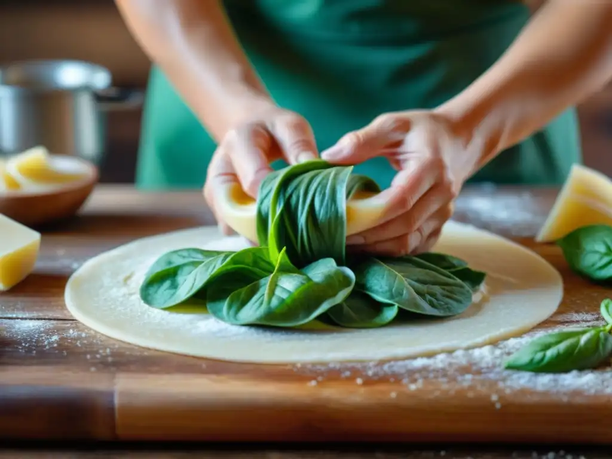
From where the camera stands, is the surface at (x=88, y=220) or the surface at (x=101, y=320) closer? The surface at (x=101, y=320)
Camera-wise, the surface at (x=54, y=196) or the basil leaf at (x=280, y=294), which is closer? The basil leaf at (x=280, y=294)
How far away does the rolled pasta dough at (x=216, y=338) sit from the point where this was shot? 856 mm
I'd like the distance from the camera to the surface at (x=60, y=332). 880 mm
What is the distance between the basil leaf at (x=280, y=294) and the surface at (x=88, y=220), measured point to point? 380 mm
